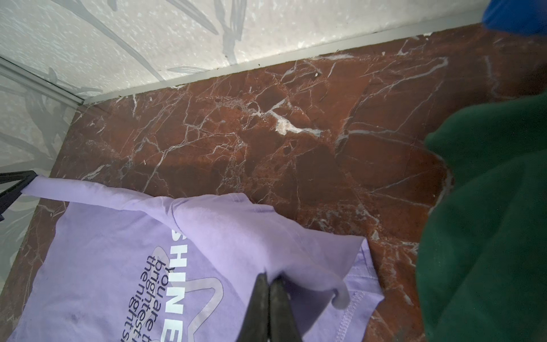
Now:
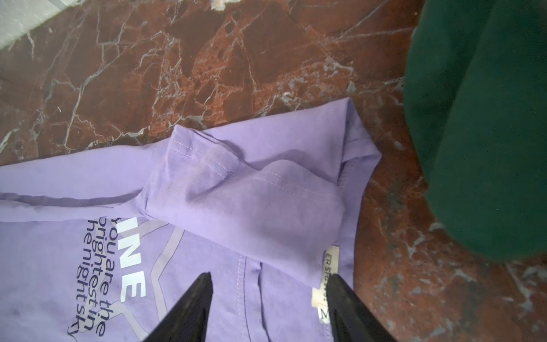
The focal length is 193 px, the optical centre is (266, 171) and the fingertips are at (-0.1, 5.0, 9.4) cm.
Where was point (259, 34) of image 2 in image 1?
[308, 164]
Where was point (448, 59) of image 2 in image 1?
[451, 264]
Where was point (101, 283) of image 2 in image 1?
[147, 319]
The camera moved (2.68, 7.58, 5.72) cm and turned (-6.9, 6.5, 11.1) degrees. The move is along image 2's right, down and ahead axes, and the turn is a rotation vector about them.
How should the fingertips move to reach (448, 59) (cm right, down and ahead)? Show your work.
Match in image 1: (451, 264)
Lens distortion: small, but non-square pixels can throw off triangulation
Depth ≈ 10.8 cm
Right of the camera ≈ 10.2 cm
Down from the camera ≈ -5.9 cm
Offset = (right, down, depth) - fingertips = (10.2, -5.9, 10.8) - (-0.1, 5.0, 9.4) = (10.3, -10.9, 1.4) cm
Would closing now pinch that exact spot? no
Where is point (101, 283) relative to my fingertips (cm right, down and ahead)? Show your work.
Match in image 1: (147, 319)
Lens distortion: small
Corrected for the turn = (147, 319) rotated by (6.9, -6.5, -11.1) degrees = (156, 314)
Disparity in x = 156 - 101 = 55 px
Pixels from centre = 156 - 266 = -110 px
Depth = (focal length · move right - pixels from centre · move ahead) / disparity = (193 · 2.68 - (-110) · 5.72) / 55 = (517.24 - (-629.2)) / 55 = 1146.44 / 55 = 20.8 cm
Right of the camera ≈ -17.8 cm
Down from the camera ≈ 11.2 cm
Offset = (right, down, depth) - fingertips = (-17.8, 11.2, 20.8) - (-0.1, 5.0, 9.4) = (-17.7, 6.2, 11.4) cm
Would closing now pinch that exact spot? no
